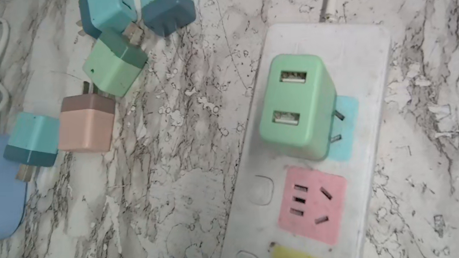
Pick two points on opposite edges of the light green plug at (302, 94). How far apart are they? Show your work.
Real span ≈ 4.1 cm
Edge pixels: (291, 152), (310, 55)
Apparent span = sqrt((310 - 291)^2 + (152 - 55)^2) = 99 px
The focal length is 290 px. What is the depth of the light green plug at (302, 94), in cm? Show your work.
Distance = focal length * real span / apparent span = 290 * 4.1 / 99 = 12.0 cm
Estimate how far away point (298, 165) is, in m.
0.169
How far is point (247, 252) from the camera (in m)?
0.170
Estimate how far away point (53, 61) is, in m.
0.325
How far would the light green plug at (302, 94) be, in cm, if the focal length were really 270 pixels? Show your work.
Distance = focal length * real span / apparent span = 270 * 4.1 / 99 = 11.2 cm
